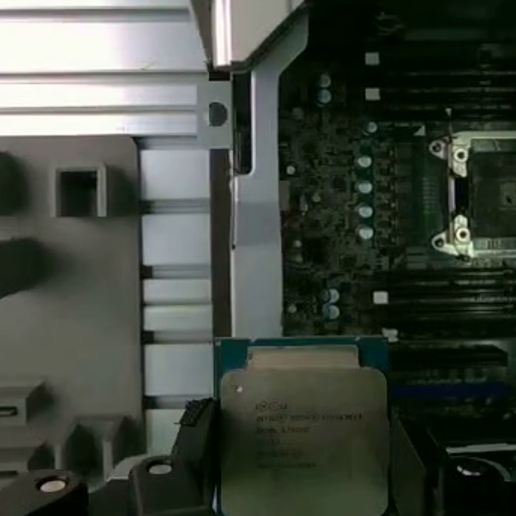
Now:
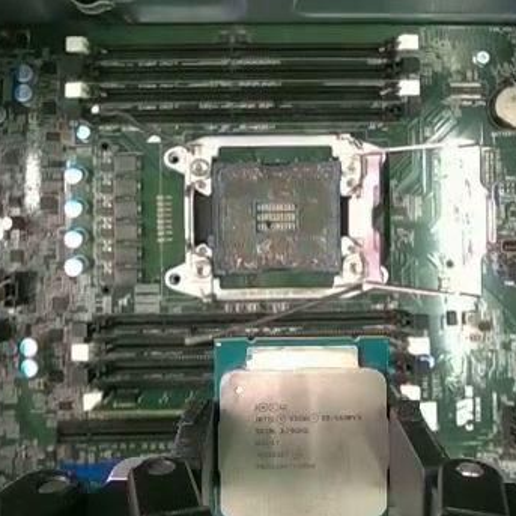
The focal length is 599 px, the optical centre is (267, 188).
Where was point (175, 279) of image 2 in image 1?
[439, 242]
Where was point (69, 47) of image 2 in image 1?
[368, 61]
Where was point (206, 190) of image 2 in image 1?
[462, 173]
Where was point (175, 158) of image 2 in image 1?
[437, 148]
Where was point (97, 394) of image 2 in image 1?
[392, 330]
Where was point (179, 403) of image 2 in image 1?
[442, 340]
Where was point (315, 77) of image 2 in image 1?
out of view
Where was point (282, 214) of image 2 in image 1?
out of view
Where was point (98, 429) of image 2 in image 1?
hidden
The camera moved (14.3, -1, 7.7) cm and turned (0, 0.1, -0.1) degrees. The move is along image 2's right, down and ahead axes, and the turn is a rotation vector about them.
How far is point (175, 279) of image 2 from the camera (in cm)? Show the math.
Match in image 1: (439, 242)
Lens distortion: small
Corrected for the turn = (439, 242) rotated by (0, -0.1, 0.1) degrees = (438, 242)
Shift in x = 438 - 175 = 263 px
Pixels from centre = 438 - 267 = 171 px
Depth = (focal length * move right - pixels from centre * move ahead) / shift = (599 * 14.3 - 171 * 7.7) / 263 = (8565.7 - 1316.7) / 263 = 7249 / 263 = 27.6 cm
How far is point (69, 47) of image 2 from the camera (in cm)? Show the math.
Match in image 1: (368, 61)
Lens distortion: small
Corrected for the turn = (368, 61) rotated by (0, -0.1, 0.1) degrees = (367, 61)
Shift in x = 367 - 69 = 298 px
Pixels from centre = 367 - 267 = 100 px
Depth = (focal length * move right - pixels from centre * move ahead) / shift = (599 * 14.3 - 100 * 7.7) / 298 = (8565.7 - 770) / 298 = 7795.7 / 298 = 26.2 cm
